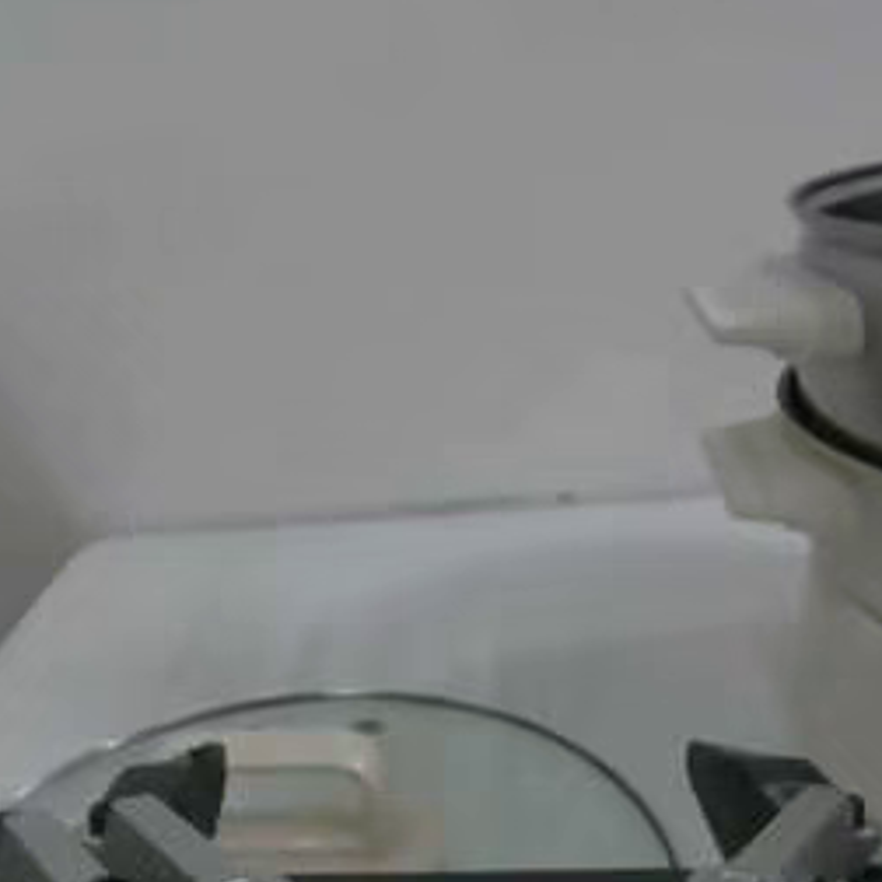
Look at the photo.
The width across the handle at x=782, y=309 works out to two inches.
